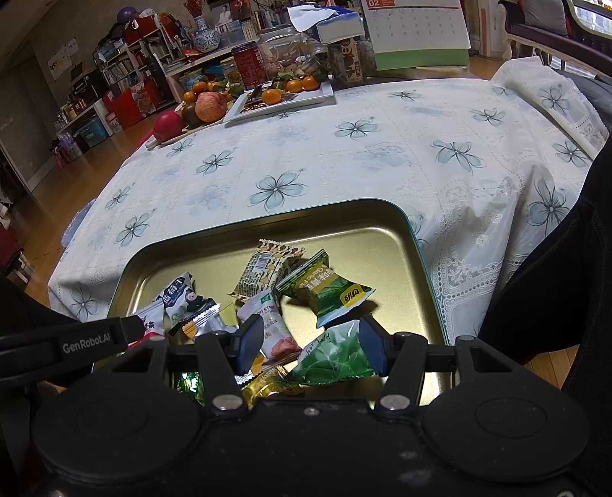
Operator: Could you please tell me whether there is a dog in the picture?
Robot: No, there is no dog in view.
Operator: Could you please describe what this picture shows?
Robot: A black gripper is held over a shiny tray of small wrapped packets, in front of a table with a flowered cloth, fruit and a calendar in a cluttered room.
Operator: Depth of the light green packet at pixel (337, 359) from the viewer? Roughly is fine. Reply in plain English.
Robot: It's 0.17 metres away.
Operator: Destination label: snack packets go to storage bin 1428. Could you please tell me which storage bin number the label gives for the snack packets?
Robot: The label gives storage bin 1428.
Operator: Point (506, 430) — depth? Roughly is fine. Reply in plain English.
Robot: Its depth is about 0.04 metres.
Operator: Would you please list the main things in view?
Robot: Gripper, tray, wrapped packets, tablecloth, fruit, calendar, shelves
